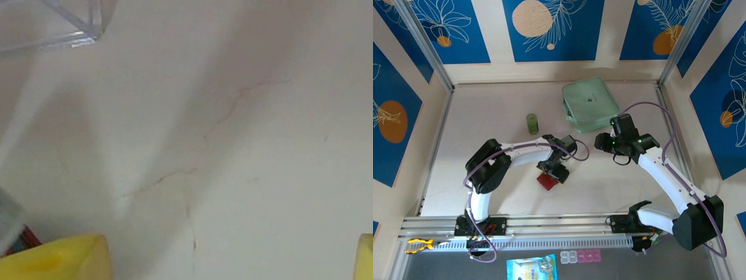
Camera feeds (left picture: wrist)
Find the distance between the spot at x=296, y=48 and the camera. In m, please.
Its depth is about 0.235 m.
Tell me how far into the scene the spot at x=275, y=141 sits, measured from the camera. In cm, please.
Estimated at 24.3 cm.
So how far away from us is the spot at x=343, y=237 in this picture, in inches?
The camera is 9.2 in from the spot at x=343, y=237.
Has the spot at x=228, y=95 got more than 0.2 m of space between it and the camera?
Yep.
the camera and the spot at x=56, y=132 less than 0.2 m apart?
Nope.
